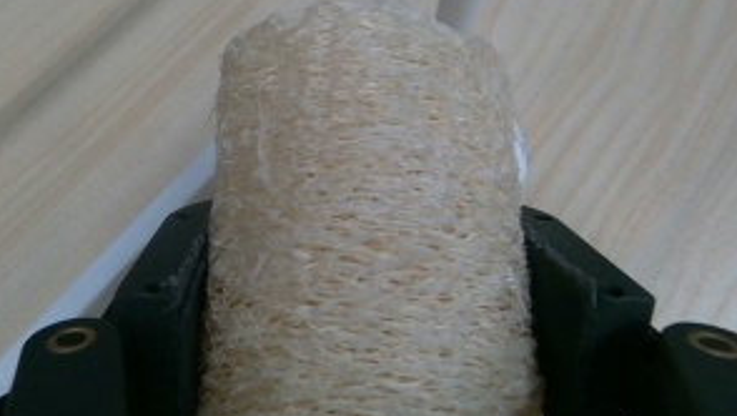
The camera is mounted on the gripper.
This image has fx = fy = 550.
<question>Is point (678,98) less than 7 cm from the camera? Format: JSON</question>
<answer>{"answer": false}</answer>
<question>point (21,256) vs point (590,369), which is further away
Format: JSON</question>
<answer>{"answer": "point (21,256)"}</answer>
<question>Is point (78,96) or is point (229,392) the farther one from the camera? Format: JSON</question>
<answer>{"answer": "point (78,96)"}</answer>
